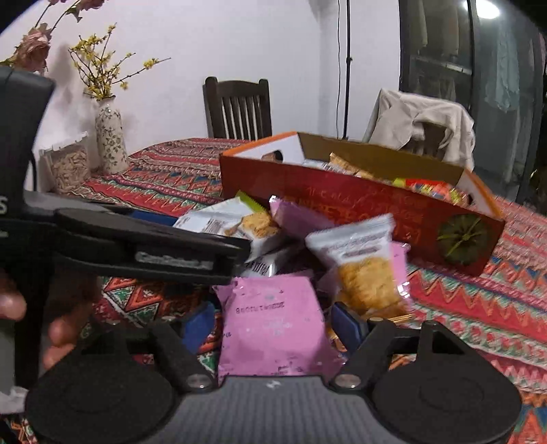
[request] Camera-wise, the pink packet near [274, 324] or point [346, 372], which is closer?
A: point [346, 372]
B: the pink packet near [274, 324]
[reply] A
[request] Tell me how far into the scene point [92, 183] sits, measured from the camera.
A: 45.9cm
B: 27.8cm
[reply] A
[request] Point [440, 87] closer than point [260, 150]?
A: Yes
B: No
[reply] B
[request] Tell me the distance from the camera to point [204, 199].
A: 58.7cm
B: 162.7cm
C: 97.8cm
D: 35.3cm
[reply] D
[request] Find the real distance, not the image one, between the pink packet near [274, 324] and point [346, 372].
A: 9.2cm
B: 3.7cm
C: 5.8cm
[reply] A
